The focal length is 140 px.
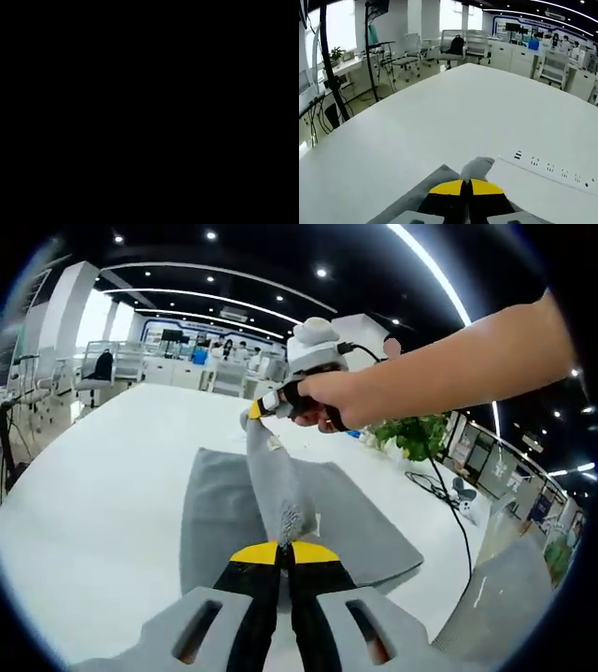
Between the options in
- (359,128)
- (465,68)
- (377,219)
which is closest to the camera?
(377,219)

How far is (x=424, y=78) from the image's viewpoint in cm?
259.9

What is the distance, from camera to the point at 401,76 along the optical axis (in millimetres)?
2805

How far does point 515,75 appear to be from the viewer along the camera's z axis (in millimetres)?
700

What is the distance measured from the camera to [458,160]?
0.861ft

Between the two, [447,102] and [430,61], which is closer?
[447,102]

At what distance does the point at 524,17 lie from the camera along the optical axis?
436.7 cm

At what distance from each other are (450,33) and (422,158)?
8.923 feet

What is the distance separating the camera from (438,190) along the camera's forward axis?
90mm

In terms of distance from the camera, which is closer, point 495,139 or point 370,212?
point 370,212

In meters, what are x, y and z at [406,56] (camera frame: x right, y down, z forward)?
(-0.899, -1.182, 2.633)

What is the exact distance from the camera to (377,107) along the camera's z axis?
1.452 feet

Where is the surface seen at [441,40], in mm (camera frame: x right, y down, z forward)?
(-163, -1425, 2464)

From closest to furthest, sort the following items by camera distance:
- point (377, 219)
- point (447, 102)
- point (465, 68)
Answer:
1. point (377, 219)
2. point (447, 102)
3. point (465, 68)

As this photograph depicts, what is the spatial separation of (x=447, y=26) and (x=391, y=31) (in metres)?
2.18

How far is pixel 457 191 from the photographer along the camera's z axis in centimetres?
8.9

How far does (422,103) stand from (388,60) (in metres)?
2.56

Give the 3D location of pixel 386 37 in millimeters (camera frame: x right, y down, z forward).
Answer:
(-2014, -2353, 3519)

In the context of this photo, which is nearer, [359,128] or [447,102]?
[359,128]

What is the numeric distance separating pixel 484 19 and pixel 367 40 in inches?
224.73

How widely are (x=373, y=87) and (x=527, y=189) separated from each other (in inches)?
70.72

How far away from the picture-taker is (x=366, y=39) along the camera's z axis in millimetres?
1139

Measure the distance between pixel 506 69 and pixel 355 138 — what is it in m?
2.49
